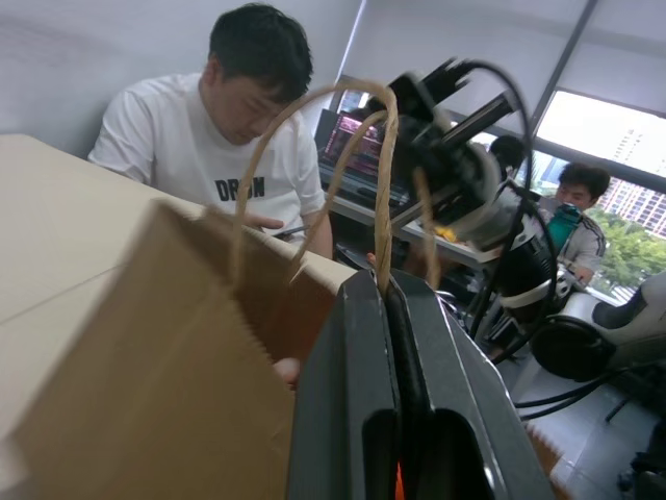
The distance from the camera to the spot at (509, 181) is 0.310 meters.
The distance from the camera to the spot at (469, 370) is 0.062 meters.
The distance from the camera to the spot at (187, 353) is 0.142 meters.
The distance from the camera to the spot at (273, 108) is 0.809 meters.
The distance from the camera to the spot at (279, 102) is 0.802 meters.
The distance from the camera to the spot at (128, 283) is 0.166 meters.
